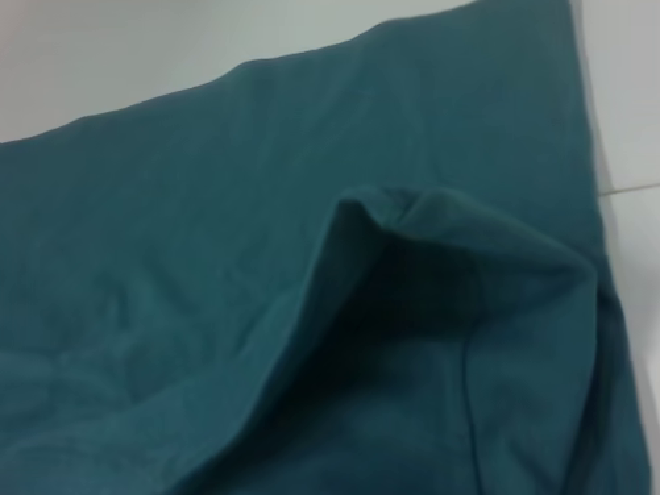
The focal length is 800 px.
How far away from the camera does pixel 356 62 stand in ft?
1.674

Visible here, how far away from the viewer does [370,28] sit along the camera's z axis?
536 mm

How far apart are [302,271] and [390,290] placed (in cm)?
6.3

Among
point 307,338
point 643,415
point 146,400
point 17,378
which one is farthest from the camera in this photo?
point 17,378

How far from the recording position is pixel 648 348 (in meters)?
0.281

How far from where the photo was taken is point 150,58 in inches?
25.55

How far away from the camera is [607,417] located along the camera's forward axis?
0.849 feet

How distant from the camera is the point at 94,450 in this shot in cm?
34.6

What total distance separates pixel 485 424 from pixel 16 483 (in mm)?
209

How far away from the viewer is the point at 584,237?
1.075 feet

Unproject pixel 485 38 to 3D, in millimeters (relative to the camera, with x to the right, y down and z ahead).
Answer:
(90, -122, 470)

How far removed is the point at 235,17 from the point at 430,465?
464 mm

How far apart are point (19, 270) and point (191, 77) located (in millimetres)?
198

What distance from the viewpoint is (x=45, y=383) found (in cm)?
39.4

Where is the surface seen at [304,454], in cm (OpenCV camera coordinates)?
(-0.9, 7.7, 29.7)

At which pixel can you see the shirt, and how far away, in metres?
[204, 223], 0.444 metres

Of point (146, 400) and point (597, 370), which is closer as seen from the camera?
point (597, 370)

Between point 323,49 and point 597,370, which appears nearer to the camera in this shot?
point 597,370
